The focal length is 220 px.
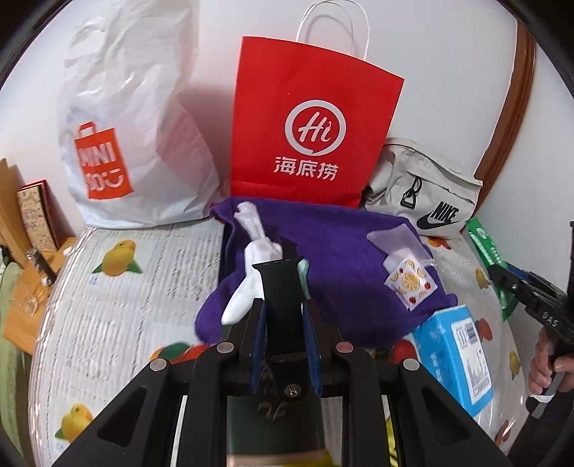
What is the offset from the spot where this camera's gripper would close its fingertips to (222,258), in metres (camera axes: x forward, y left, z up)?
(0.116, 0.070, 0.024)

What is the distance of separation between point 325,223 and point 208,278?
0.204 meters

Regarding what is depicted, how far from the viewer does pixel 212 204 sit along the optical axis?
0.328m

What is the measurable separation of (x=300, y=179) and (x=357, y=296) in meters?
0.192

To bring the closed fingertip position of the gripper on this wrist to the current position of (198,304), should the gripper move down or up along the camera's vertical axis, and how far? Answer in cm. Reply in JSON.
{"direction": "down", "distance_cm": 2.8}

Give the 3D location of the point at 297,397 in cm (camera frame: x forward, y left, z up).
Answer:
(10.2, -0.8, -8.2)

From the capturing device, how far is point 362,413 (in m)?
0.045

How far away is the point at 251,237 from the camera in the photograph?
0.274 m

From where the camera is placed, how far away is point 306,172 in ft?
1.050

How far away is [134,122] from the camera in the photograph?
157 mm

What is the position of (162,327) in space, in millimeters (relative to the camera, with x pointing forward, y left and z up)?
(206, 134, -86)

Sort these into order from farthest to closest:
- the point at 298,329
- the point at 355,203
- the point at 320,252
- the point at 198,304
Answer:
1. the point at 355,203
2. the point at 320,252
3. the point at 198,304
4. the point at 298,329

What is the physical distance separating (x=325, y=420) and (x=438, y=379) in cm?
15.1

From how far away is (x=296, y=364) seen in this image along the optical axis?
106 millimetres

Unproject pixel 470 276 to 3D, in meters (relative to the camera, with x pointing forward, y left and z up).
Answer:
(0.372, -0.432, -0.064)

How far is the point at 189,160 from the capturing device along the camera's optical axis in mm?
247

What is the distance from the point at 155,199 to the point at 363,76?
1.039 ft

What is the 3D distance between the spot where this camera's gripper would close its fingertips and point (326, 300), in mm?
151

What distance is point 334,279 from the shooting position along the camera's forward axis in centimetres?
29.3

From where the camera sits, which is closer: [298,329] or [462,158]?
[298,329]

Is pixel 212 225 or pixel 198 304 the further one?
pixel 212 225

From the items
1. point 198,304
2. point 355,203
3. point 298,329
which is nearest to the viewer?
point 298,329

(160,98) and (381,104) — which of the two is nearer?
(160,98)

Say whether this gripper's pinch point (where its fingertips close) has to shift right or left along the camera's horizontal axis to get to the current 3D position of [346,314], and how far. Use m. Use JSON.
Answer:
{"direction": "right", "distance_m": 0.078}

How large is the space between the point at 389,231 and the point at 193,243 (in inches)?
12.92

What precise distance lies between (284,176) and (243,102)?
0.425 feet

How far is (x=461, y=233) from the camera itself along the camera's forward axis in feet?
1.944
